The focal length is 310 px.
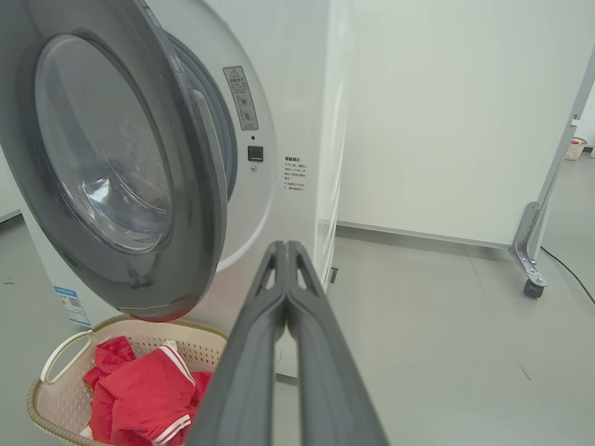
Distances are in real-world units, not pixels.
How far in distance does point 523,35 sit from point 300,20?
705 millimetres

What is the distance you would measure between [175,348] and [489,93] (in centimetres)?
94.3

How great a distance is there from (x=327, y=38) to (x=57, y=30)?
0.312 metres

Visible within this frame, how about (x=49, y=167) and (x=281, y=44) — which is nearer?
(x=281, y=44)

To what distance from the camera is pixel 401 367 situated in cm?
64.8

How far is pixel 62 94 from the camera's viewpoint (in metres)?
0.440

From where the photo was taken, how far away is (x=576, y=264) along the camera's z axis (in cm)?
105.5

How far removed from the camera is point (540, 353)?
2.300 ft

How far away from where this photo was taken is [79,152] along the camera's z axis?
48.8 cm

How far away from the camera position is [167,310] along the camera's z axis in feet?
1.257

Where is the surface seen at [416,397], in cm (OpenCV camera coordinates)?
(23.2, 34.0, 58.3)

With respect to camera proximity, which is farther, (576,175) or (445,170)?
(576,175)

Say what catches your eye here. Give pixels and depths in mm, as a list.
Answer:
- door (190,204): 285 mm

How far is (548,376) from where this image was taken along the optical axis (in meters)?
0.644

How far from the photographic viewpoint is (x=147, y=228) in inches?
18.90

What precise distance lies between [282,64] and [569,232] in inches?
57.31

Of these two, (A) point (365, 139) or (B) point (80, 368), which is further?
(A) point (365, 139)

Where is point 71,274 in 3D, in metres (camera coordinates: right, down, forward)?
(-0.460, 0.103, 0.578)
